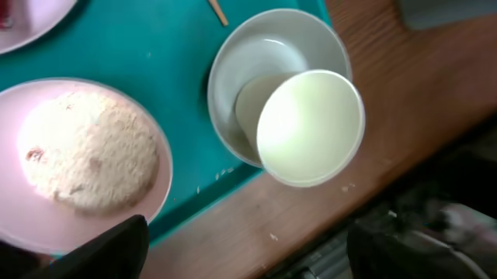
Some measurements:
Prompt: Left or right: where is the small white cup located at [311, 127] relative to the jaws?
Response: right

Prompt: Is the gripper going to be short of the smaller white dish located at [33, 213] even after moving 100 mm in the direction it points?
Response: No.

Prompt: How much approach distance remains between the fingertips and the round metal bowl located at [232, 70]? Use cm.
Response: 14.1

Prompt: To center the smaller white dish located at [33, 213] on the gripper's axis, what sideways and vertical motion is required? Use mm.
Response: 157 to the left, 56 down

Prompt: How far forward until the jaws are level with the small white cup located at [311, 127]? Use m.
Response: 0.082

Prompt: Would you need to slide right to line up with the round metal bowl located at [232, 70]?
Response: No.

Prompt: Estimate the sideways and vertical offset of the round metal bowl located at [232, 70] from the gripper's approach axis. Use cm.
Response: 1.3 to the left, 3.3 up

